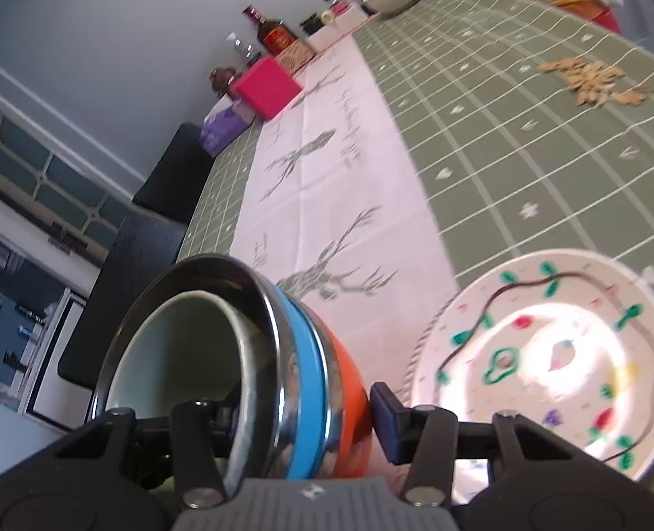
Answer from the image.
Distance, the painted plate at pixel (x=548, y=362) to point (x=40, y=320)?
Straight line: 2675 millimeters.
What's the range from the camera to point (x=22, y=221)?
It's 1612 millimeters away.
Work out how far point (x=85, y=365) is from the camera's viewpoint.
Roughly 504 millimeters from the viewpoint.
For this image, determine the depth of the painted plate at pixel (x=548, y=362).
169 millimeters or so.
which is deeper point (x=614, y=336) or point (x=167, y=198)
Point (x=167, y=198) lies farther out.
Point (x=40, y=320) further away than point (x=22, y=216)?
yes
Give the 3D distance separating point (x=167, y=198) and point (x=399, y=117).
They're about 641 millimeters apart.
